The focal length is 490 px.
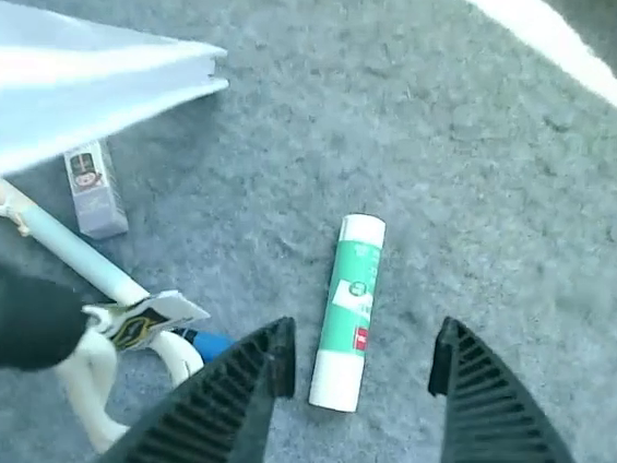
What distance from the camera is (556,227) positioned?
236 mm

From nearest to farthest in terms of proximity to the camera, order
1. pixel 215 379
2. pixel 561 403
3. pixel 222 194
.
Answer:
pixel 215 379 < pixel 561 403 < pixel 222 194

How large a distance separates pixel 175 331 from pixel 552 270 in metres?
0.18

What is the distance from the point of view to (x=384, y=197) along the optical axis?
0.24 m

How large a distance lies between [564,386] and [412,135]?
138 millimetres

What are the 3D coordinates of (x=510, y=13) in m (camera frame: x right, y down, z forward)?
(0.114, -0.123, 0.276)

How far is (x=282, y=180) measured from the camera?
0.25 meters

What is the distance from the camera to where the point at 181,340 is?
0.697 feet

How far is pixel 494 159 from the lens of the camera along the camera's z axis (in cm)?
24.8

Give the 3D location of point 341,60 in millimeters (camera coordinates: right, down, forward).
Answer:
(18, -93, 269)

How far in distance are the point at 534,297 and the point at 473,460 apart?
0.546 ft

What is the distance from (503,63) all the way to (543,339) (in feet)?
0.48

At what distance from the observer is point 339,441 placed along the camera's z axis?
20.9 cm

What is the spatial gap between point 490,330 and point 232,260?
4.90 inches

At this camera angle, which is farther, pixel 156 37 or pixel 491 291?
pixel 156 37

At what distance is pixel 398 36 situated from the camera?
273 millimetres

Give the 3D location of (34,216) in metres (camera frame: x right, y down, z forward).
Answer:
(-0.126, -0.007, 0.234)

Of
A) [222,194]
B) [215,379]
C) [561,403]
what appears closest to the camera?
[215,379]

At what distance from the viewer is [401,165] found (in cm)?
24.9

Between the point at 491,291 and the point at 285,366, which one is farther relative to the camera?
the point at 491,291

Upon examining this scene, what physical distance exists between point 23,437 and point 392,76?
0.24 metres

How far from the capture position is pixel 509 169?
0.25 meters
